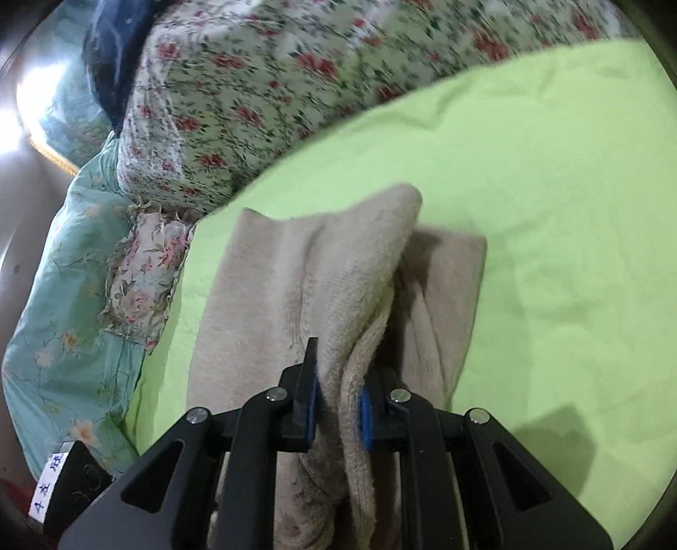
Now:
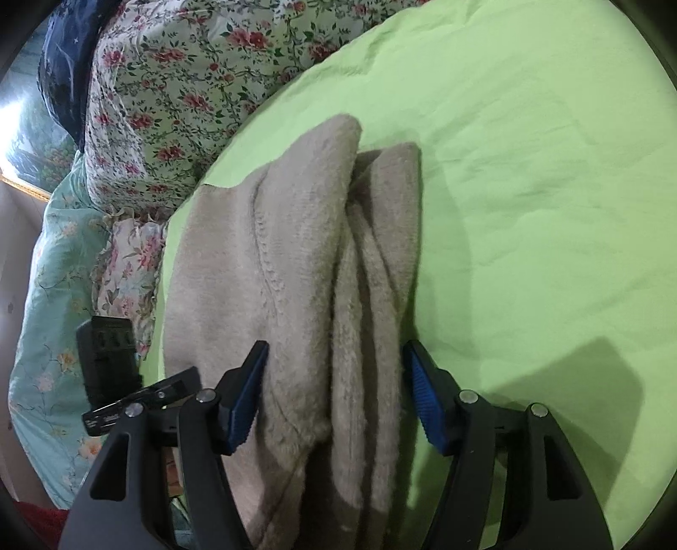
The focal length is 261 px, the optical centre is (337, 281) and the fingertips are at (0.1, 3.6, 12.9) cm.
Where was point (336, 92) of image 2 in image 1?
[400, 143]
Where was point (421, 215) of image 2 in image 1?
[476, 306]
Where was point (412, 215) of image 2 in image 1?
[470, 307]
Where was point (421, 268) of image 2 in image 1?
[469, 357]
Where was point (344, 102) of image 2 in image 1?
[408, 159]
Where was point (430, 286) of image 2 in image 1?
[474, 376]
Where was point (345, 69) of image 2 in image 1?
[412, 120]
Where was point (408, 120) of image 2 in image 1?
[475, 205]
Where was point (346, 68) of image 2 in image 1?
[413, 119]
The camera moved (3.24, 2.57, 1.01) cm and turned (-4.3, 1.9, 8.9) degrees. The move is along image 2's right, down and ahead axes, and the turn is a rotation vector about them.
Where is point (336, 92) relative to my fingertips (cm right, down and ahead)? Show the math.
Same point in image 1: (400, 143)
Lens distortion: too large to triangulate
Estimated depth: about 20.0 cm
Right of the camera: about -0.1 cm
Down from the camera: about -17.9 cm
From the fingertips = (right, down, depth) - fingertips = (-0.1, -17.9, 20.0) - (0.1, 3.6, 12.9) = (-0.2, -21.5, 7.1) cm
Is that point where the fingertips would close? no
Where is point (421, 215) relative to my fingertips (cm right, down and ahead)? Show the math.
Same point in image 1: (476, 306)
Lens distortion: too large to triangulate
Estimated depth: about 12.1 cm
Right of the camera: about 4.1 cm
Down from the camera: about -3.2 cm
From the fingertips = (right, down, depth) - fingertips = (4.1, -3.2, 12.1) - (0.1, 3.6, 12.9) = (4.0, -6.8, -0.8) cm
Is that point where the fingertips would close? no
